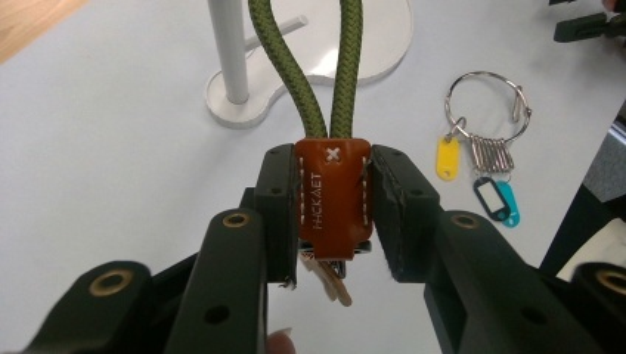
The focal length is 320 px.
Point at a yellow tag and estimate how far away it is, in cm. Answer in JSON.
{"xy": [449, 148], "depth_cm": 32.7}
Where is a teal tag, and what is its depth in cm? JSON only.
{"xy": [511, 221], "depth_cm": 32.0}
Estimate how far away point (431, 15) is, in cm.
36.8
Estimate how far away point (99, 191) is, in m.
0.266
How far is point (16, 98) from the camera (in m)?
0.272
